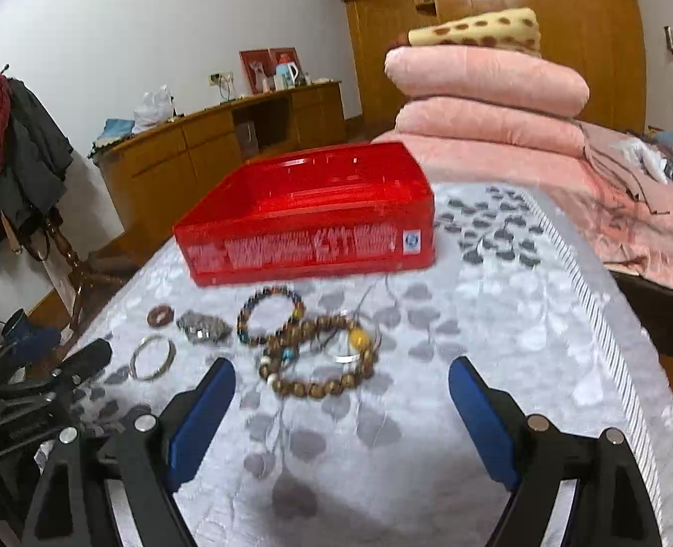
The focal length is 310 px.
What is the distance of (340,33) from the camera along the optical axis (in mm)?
2927

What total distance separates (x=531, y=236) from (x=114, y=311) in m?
0.480

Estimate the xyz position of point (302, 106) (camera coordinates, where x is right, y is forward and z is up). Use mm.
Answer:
(-274, 2149, 1329)

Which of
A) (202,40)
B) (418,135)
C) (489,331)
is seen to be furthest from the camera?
(202,40)

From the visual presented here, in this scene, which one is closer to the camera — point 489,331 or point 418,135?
point 489,331

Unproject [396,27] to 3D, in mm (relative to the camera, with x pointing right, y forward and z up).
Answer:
(694, 2730, 2973)

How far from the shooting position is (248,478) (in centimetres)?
13.7

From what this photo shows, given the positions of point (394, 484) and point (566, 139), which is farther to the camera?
point (566, 139)

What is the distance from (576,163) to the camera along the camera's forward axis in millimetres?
623

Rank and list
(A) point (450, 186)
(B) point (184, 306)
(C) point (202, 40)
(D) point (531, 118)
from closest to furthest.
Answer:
(B) point (184, 306), (A) point (450, 186), (D) point (531, 118), (C) point (202, 40)

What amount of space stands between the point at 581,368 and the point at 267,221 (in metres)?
0.265

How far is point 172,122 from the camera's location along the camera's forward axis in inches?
51.47

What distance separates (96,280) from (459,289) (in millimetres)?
1605

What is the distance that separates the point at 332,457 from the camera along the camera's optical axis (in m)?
0.144

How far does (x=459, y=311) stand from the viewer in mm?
216

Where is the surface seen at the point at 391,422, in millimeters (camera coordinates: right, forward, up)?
(31, 156, -85)

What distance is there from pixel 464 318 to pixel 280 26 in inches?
125.68

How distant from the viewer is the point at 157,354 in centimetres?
22.5

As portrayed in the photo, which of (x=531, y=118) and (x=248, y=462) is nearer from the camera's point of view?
(x=248, y=462)

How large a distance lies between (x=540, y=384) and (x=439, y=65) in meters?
0.900

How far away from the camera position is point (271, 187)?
18.00 inches

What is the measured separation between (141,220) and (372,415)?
1637 millimetres

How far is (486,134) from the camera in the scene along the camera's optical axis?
0.764m
